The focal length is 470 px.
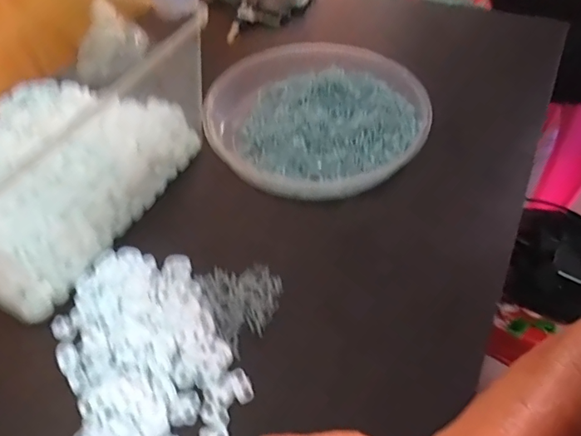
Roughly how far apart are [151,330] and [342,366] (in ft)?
0.54

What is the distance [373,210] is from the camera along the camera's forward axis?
0.50 metres

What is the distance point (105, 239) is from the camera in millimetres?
414

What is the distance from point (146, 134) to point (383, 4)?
1.455 feet

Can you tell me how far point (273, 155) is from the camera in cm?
49.5

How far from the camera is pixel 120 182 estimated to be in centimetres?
42.4

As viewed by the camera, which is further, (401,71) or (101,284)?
(401,71)

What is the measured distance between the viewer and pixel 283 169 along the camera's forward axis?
48.2 cm

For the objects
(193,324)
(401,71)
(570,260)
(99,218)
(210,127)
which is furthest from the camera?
(570,260)

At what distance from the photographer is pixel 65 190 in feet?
1.37

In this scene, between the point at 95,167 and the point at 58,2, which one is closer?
the point at 95,167

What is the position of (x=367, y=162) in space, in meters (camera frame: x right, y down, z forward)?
(0.078, -0.056, 0.480)

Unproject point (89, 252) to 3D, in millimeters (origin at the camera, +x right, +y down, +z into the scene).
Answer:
(-174, 30, 404)

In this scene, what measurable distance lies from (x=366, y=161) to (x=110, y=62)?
1.177 feet

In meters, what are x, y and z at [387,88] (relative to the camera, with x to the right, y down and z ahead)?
(0.112, -0.150, 0.551)

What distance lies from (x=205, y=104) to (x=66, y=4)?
0.26 m

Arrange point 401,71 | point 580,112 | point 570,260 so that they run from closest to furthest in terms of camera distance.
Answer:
point 401,71 → point 570,260 → point 580,112

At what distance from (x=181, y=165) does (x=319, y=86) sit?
19.4cm

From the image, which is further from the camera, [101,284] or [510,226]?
[510,226]

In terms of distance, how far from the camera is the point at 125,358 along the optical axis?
0.35m

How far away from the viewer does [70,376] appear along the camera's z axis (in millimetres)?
349

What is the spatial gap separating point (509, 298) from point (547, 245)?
100 mm

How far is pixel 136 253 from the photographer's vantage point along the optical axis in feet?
1.37
